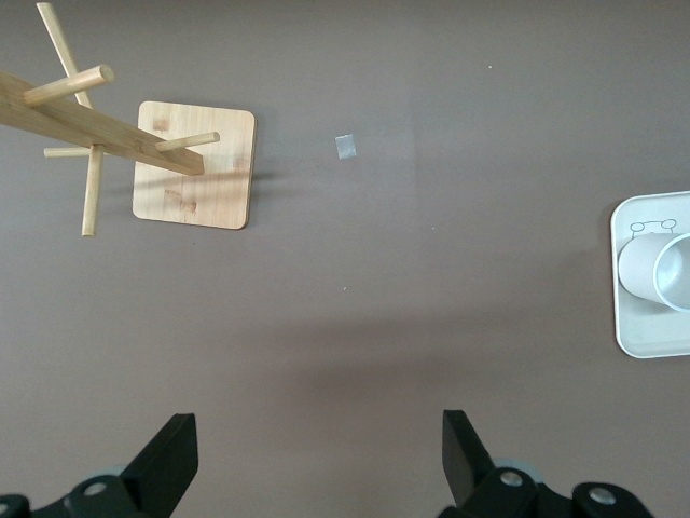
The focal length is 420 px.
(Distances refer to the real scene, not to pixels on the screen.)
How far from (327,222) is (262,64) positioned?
0.23 meters

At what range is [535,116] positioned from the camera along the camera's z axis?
0.55 m

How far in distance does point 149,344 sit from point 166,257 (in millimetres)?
131

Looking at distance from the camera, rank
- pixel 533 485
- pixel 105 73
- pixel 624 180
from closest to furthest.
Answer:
1. pixel 533 485
2. pixel 105 73
3. pixel 624 180

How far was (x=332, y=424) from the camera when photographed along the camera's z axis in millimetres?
603

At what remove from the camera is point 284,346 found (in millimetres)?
595

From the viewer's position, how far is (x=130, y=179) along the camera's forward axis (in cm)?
58.3

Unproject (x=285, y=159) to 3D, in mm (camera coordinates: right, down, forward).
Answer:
(-86, -143, 570)

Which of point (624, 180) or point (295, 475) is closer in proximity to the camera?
point (624, 180)

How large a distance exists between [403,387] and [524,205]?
0.989 ft

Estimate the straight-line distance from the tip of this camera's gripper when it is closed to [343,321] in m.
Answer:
0.42

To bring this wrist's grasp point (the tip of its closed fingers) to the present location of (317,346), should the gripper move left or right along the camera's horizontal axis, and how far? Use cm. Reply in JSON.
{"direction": "left", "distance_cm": 3.3}

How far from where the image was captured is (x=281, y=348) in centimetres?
59.6

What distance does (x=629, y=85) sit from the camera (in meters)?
0.54

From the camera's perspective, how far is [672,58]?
53.4 centimetres

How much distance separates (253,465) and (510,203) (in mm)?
524

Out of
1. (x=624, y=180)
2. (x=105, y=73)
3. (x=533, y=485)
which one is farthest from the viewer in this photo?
(x=624, y=180)

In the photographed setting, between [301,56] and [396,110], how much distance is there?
0.479ft

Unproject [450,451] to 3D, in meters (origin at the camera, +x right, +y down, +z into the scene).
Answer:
(0.034, 0.063, 0.139)

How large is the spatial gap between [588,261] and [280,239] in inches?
16.56

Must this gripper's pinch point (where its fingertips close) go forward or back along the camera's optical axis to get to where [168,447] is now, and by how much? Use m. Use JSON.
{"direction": "back", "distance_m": 0.037}

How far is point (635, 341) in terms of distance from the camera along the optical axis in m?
0.57

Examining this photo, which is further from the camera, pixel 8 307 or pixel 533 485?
pixel 8 307

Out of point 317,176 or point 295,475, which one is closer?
point 317,176

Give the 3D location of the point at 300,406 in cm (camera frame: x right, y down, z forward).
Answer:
(-7.0, 20.6, 60.2)

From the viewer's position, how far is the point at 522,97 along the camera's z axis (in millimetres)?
548

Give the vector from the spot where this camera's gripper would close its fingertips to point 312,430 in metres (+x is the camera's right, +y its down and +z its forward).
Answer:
(-0.042, 0.179, 0.441)
